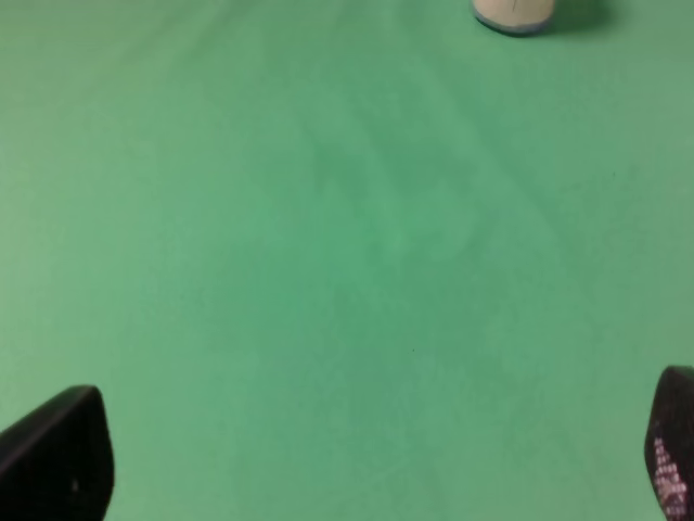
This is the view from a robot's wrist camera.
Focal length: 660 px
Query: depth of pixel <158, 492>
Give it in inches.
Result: 13.1in
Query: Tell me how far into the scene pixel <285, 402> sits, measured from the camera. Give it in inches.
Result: 14.0in
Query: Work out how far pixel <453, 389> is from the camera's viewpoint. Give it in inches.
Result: 14.1in
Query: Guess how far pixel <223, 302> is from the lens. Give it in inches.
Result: 15.3in
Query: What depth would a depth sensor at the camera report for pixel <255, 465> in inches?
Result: 13.4in
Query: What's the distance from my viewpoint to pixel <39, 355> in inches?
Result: 14.7in
